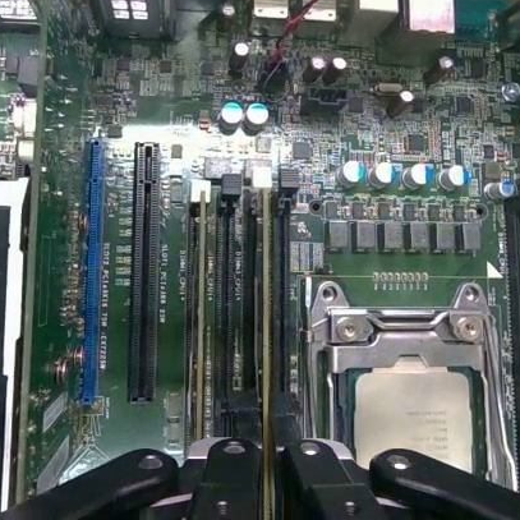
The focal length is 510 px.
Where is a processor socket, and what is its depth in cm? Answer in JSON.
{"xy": [413, 399], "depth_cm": 18.0}
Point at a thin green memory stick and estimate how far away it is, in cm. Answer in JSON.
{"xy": [267, 327], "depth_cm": 16.8}
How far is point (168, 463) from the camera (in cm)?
10.4
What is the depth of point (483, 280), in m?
0.20
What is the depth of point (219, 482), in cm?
9.8
